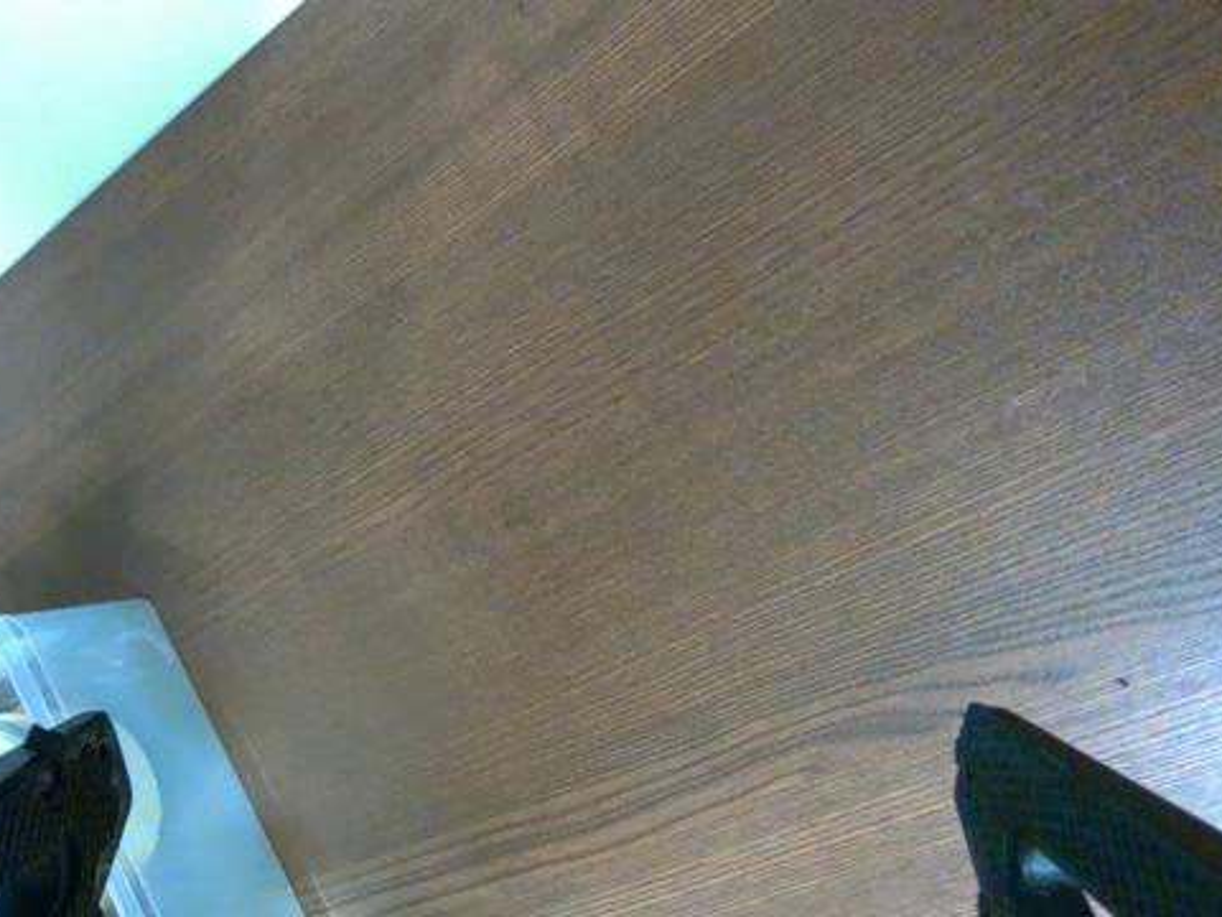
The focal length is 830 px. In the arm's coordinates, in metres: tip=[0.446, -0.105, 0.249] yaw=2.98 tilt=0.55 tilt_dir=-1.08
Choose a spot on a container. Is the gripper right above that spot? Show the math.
Container: pixel (16, 683)
Spot straight below the gripper: (745, 541)
Gap right in the image ≈ -0.292 m
Gap up in the image ≈ -0.063 m
Image right, in the arm's axes = (cos(yaw), sin(yaw)) = (cos(2.98), sin(2.98)) = (-0.987, 0.161)
Image up, in the arm's axes = (-sin(yaw), cos(yaw)) = (-0.161, -0.987)
Move = gap right * image right + gap up * image up = -0.292 * (-0.987, 0.161) + (-0.063) * (-0.161, -0.987) = (0.298, 0.015) m
Goal = tip + move = (0.446, -0.105) + (0.298, 0.015) = (0.744, -0.090) m
Distance to move = sqrt(0.298^2 + 0.015^2) = 0.298 m
Lined up (within 0.02 m)? 0.298 >= 0.02, so no
